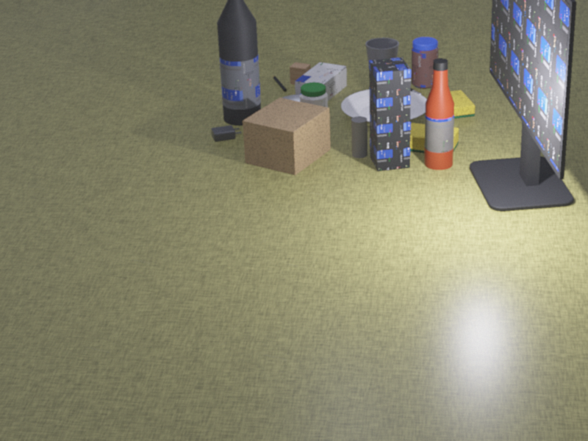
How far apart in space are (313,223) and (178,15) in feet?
4.39

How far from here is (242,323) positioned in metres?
2.12

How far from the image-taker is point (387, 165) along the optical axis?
2.62 meters

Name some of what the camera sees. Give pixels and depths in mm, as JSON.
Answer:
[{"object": "cylinder", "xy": [359, 137], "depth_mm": 2662}, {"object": "bottle", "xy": [439, 120], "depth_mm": 2566}]

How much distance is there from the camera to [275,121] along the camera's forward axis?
262.6 centimetres

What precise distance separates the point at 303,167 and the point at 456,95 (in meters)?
0.47

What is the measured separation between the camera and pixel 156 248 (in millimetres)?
2366

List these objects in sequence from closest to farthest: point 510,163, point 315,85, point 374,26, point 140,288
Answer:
point 140,288
point 510,163
point 315,85
point 374,26

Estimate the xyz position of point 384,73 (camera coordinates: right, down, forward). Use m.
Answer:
(0.181, -0.295, 2.524)

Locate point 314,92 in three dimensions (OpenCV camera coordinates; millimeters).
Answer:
(46, -282, 2773)

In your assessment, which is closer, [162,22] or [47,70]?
[47,70]

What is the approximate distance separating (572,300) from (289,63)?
1278mm

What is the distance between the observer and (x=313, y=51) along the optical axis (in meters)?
3.27

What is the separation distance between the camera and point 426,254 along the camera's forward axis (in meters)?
2.31

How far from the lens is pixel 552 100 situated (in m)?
2.25

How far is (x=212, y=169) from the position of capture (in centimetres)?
266.4

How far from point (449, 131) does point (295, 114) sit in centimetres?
32.9

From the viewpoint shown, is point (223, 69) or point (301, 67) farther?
point (301, 67)
